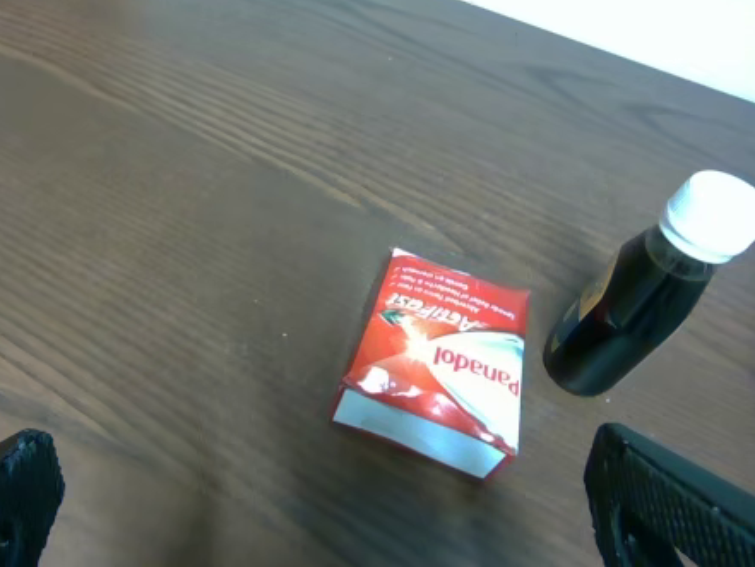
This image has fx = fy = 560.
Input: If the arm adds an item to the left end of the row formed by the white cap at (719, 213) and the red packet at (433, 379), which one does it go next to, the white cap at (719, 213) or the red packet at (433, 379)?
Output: the red packet
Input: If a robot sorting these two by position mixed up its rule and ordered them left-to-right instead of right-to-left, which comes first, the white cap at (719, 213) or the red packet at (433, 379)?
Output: the red packet
